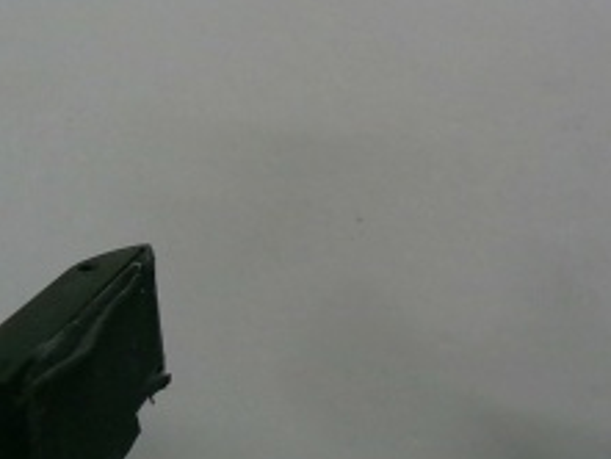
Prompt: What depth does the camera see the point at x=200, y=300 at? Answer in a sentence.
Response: That's 149 millimetres.

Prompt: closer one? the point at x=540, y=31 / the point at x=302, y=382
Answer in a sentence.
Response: The closer one is the point at x=302, y=382.

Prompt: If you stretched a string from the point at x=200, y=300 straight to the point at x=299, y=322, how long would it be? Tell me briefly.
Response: ~25 millimetres

